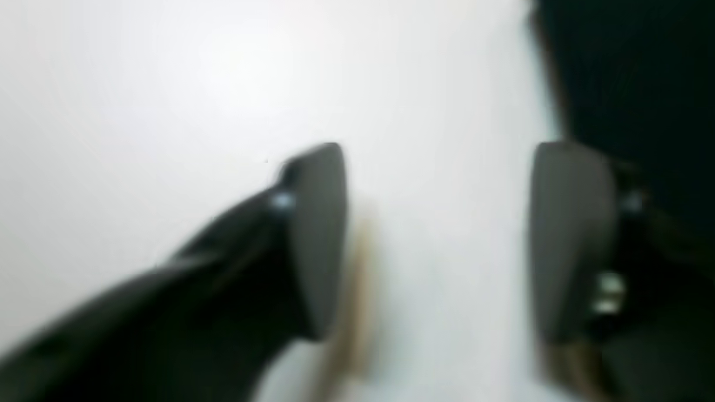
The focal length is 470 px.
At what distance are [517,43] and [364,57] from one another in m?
0.044

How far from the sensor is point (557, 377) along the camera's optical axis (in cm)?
11.6

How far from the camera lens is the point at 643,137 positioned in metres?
0.124

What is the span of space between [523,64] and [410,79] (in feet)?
0.108

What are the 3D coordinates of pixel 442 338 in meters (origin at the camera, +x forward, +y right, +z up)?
(0.118, 0.022, -0.035)

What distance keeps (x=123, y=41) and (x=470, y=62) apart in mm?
87

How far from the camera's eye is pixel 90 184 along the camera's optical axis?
122 millimetres

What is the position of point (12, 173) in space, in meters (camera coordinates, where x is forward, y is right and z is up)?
(0.123, -0.077, 0.006)

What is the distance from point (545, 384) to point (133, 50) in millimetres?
132

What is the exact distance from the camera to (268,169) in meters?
0.124

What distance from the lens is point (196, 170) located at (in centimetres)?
12.2

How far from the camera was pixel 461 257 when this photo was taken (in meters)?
0.121

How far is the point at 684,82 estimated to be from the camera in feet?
0.412

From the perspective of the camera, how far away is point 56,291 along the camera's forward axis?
0.120 meters

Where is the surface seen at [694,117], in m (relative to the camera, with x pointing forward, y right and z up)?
(0.124, 0.099, 0.025)

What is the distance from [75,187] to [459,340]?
0.321 feet

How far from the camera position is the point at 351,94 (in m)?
0.125

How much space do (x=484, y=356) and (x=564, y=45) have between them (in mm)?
89
